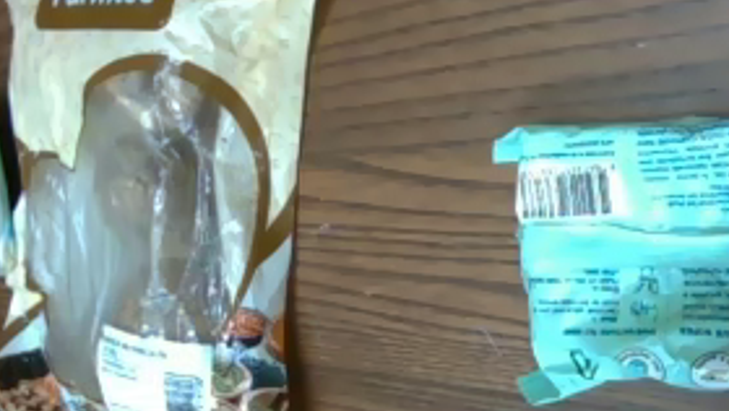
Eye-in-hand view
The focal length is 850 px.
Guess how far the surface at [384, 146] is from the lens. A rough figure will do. roughly 27 centimetres
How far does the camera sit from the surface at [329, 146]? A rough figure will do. roughly 28 centimetres
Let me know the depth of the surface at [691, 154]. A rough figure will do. roughly 20 centimetres
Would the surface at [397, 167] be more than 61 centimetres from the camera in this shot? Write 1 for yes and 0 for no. 0
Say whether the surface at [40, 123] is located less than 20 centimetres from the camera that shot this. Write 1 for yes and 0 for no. 0
